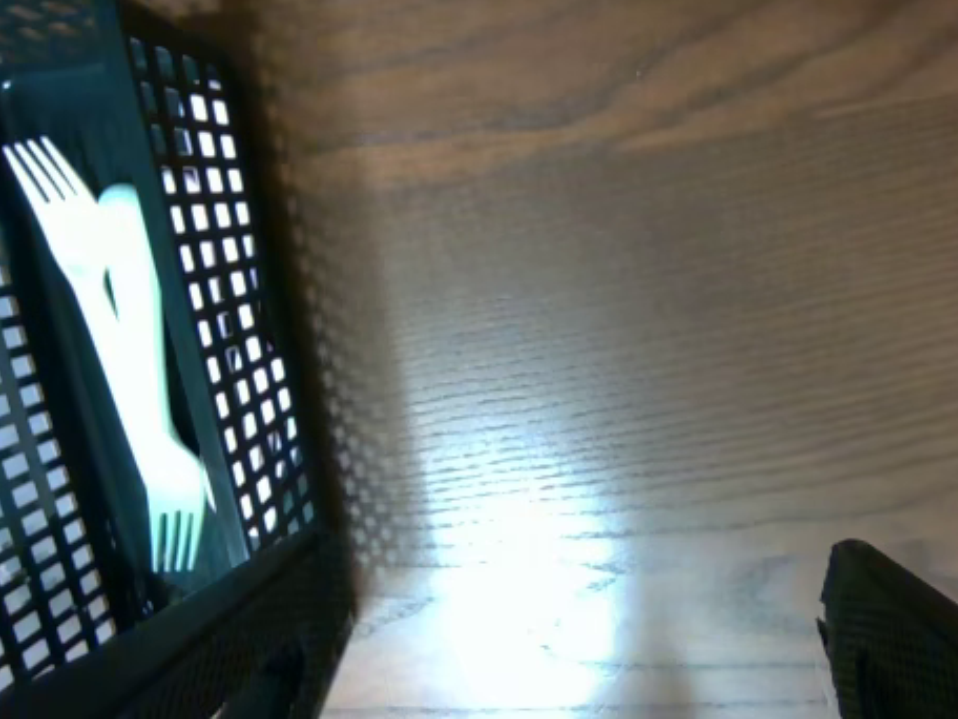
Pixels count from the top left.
In the wrist view, how should the gripper be shifted to sit in line with the black basket located at (47, 59)? (Unit: millimetres) Left: 204 mm, then up: 61 mm.
In this image, how far are the gripper's fingertips from the fork located at (93, 232)? (Unit: millimetres) 278 mm.
How far forward until the jaws are level with the black basket located at (47, 59)? (Unit: millimetres) 204 mm.
